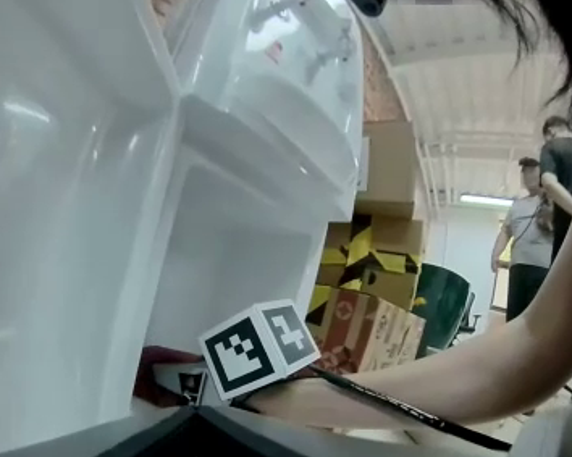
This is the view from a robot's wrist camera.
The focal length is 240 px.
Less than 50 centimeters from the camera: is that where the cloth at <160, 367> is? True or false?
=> True.
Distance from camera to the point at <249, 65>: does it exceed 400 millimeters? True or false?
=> False.
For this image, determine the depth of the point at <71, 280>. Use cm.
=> 10.1 centimeters.
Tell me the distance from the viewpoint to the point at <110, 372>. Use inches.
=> 4.4 inches.
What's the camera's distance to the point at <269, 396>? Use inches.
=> 7.6 inches.
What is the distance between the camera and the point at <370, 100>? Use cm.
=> 262.5 centimeters.
